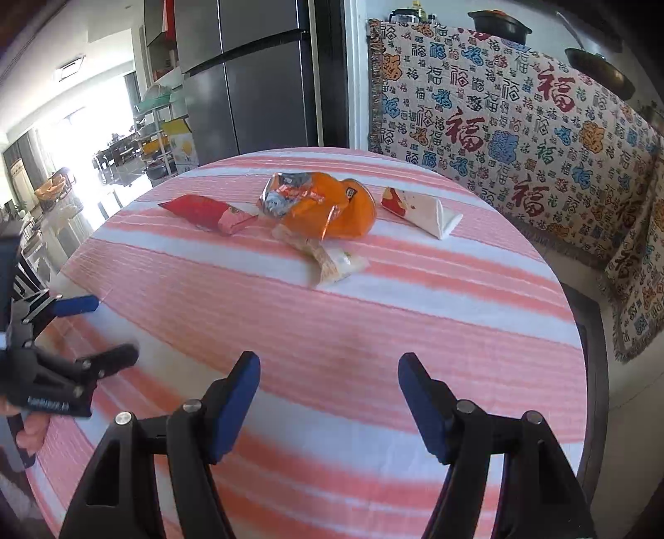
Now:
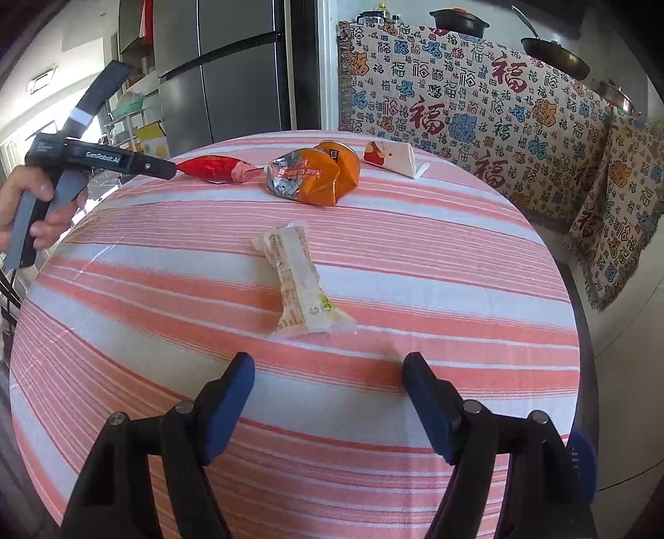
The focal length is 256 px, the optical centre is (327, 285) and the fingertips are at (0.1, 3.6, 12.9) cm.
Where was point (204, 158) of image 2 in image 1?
[190, 199]
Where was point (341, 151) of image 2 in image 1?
[358, 191]
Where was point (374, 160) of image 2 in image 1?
[394, 209]
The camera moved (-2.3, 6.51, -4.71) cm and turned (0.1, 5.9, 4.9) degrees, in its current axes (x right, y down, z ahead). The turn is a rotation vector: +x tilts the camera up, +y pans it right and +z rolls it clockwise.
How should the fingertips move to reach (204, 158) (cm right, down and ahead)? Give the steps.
Match in image 1: (190, 199)
Lens distortion: noticeable, but triangulation still works here
With the camera's turn undone = (190, 199) rotated by (-0.1, -5.9, -4.9) degrees = (147, 208)
Parallax in x = 147 - 204 = -57 px
Pixels from centre = 147 - 327 = -180 px
Depth = (focal length * move right - pixels from centre * move ahead) / parallax = (256 * (-2.3) - (-180) * (-4.71)) / (-57) = (-588.8 - 847.8) / (-57) = -1436.6 / (-57) = 25.2 cm
Right of the camera: about -14.6 cm
Down from the camera: about -15.2 cm
From the fingertips = (right, down, depth) - fingertips = (-14.6, -15.2, 25.2) - (0.1, 3.6, 12.9) = (-14.7, -18.8, 12.3) cm
Between the fingers? no
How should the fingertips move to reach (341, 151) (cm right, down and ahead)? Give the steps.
Match in image 1: (358, 191)
Lens distortion: too large to triangulate
Depth: about 20.7 cm
Right of the camera: about 1.2 cm
Down from the camera: about -12.1 cm
From the fingertips = (right, down, depth) - fingertips = (1.2, -12.1, 20.7) - (0.1, 3.6, 12.9) = (1.1, -15.7, 7.8) cm
Between the fingers? no
